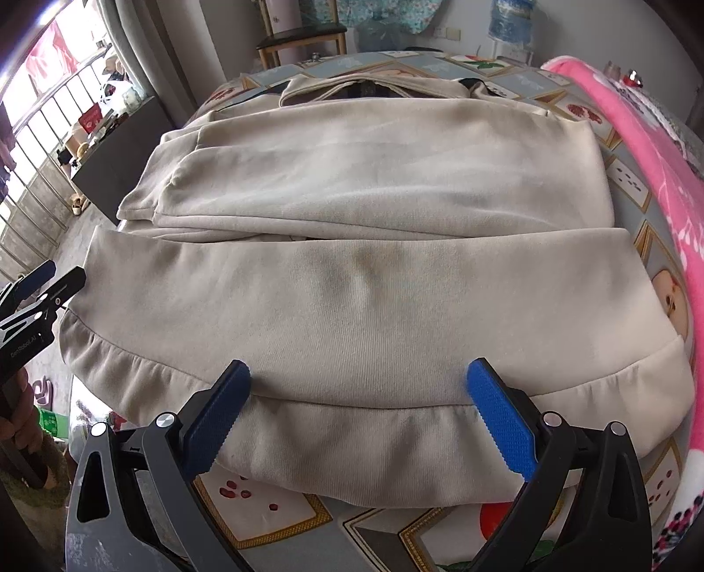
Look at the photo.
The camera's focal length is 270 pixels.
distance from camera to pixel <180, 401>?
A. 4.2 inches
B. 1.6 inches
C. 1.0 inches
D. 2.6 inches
A.
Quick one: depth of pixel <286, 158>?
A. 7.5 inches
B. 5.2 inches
A.
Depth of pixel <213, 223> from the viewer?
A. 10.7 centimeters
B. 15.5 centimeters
B.
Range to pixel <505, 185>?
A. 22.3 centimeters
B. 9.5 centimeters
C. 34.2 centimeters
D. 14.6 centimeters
D.
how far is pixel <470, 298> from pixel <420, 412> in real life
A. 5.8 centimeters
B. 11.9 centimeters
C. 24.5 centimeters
A.
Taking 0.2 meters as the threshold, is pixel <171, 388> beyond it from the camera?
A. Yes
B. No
B.
